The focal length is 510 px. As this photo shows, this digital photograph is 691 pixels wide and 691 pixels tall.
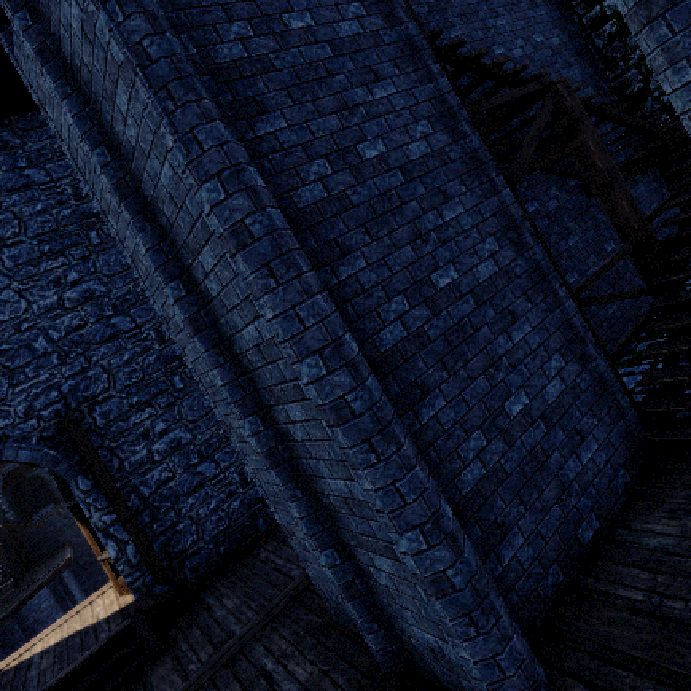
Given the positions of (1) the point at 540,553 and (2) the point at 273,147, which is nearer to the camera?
(2) the point at 273,147

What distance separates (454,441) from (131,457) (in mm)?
7502

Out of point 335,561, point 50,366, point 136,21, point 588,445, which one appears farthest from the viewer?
point 50,366

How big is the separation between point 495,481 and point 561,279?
260 centimetres

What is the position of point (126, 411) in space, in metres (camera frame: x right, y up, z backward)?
(-4.25, -1.23, -10.28)

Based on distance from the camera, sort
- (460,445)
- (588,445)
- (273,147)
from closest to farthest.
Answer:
(273,147)
(460,445)
(588,445)

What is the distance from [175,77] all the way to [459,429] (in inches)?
151

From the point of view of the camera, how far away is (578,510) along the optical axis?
543 centimetres

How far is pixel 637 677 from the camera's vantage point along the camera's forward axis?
403 centimetres

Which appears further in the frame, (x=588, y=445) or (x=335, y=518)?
(x=588, y=445)

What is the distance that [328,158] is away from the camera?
4.73 meters

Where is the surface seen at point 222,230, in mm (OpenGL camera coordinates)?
(-923, 880, -3783)

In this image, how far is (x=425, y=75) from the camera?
553 centimetres

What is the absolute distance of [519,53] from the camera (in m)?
9.72

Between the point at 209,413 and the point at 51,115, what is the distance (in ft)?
21.5

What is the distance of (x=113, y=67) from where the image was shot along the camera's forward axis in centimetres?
388

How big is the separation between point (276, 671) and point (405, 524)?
3886 millimetres

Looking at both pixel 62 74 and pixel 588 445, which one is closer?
pixel 62 74

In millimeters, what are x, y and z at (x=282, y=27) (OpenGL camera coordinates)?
(-620, 3149, -4730)

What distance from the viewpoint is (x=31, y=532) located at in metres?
36.4

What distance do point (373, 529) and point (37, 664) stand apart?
866 cm

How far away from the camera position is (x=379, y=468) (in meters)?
3.92

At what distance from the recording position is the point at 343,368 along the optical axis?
3.82 metres
